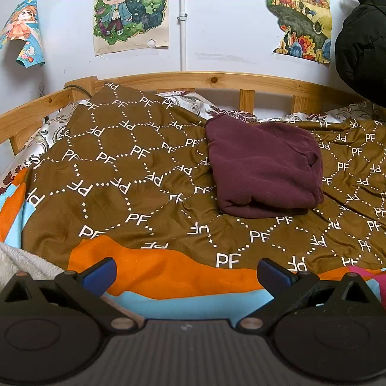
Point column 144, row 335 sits 5.1 cm from the camera.
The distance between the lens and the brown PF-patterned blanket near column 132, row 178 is 36.9 cm.
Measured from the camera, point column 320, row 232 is 32.5 cm away.
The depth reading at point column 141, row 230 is 29.8 cm.
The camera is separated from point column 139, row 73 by 66.1 cm.
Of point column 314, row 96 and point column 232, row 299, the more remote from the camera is point column 314, row 96.
